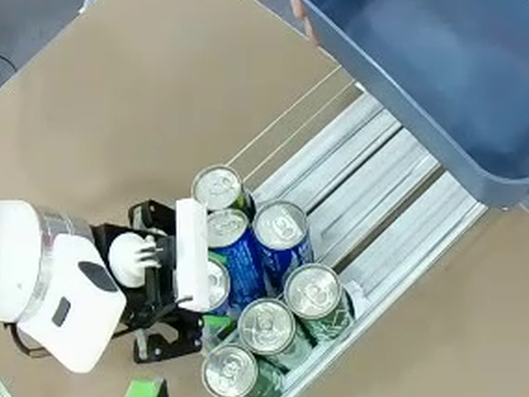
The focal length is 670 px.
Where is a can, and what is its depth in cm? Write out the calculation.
Location: (314, 295)
Opposite edges: (297, 316), (342, 286)
Size in pixels = √((342 − 297)² + (316 − 286)²) = 54 px
Real size ≈ 4.8 cm
Depth = focal length × real size ÷ size in pixels = 670 × 4.8 ÷ 54 = 59.6 cm
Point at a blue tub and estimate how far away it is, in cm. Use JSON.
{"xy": [455, 8], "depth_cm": 61.2}
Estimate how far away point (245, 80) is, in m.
0.86
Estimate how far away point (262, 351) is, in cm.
58.6
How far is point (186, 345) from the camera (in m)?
0.57
